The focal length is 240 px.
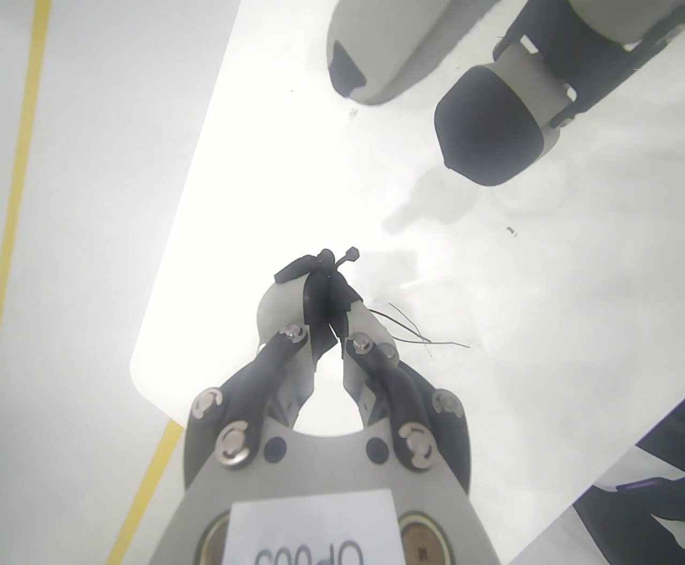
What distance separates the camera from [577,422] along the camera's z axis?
24.9cm

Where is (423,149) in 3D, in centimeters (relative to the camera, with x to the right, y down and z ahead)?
(9.9, -14.0, 25.3)

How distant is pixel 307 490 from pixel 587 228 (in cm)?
31.8

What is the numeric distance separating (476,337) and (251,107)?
38.2 cm

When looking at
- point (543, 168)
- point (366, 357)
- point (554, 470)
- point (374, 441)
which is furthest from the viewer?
point (554, 470)

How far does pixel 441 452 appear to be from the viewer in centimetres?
6.0

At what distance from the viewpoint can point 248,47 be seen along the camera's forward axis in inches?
11.32

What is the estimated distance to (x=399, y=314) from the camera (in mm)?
281

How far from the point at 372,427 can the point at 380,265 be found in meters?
0.229

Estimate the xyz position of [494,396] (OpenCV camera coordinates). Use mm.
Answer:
(184, 129, 266)

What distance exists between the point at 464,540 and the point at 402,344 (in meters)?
0.250

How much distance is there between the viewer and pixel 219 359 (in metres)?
0.361

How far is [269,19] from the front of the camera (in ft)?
0.908

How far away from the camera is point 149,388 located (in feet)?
1.340

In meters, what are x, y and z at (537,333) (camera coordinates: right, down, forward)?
(0.215, 0.055, 0.248)

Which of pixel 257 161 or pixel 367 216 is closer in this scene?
pixel 367 216

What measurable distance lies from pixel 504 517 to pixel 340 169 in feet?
1.486

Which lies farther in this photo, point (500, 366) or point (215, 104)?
point (215, 104)

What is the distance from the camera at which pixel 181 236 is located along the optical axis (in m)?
0.353

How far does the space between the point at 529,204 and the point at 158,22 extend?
64.9 centimetres

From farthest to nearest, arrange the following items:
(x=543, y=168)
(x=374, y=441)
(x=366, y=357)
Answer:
1. (x=543, y=168)
2. (x=366, y=357)
3. (x=374, y=441)

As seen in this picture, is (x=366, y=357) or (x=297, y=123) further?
(x=297, y=123)

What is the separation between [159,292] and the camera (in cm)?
37.8
